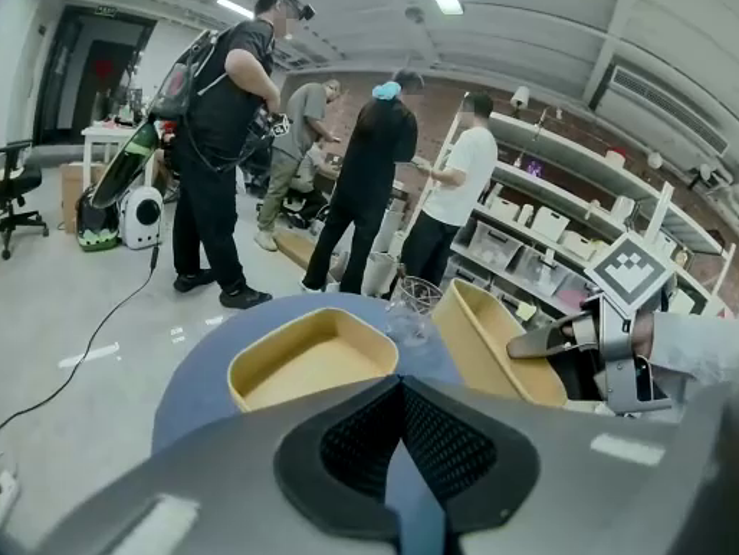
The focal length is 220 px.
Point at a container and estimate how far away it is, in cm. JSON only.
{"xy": [492, 246], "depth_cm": 176.1}
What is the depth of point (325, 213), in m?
2.335
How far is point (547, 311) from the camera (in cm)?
176.2
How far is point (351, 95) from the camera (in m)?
2.898
